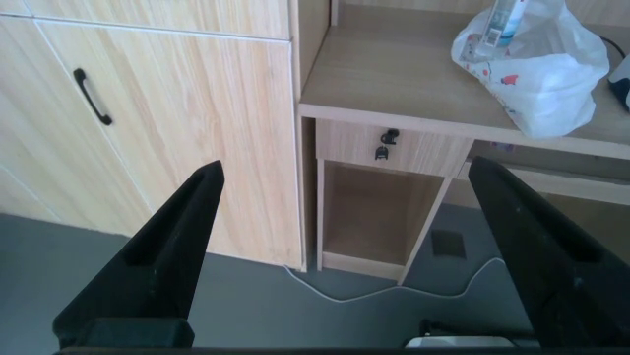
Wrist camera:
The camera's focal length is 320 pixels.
* **the point at (425, 261) distance from lens:** 1095 millimetres
* **estimated depth of the point at (66, 53):** 575 millimetres
* **viewer distance to the point at (418, 286):** 1048 millimetres
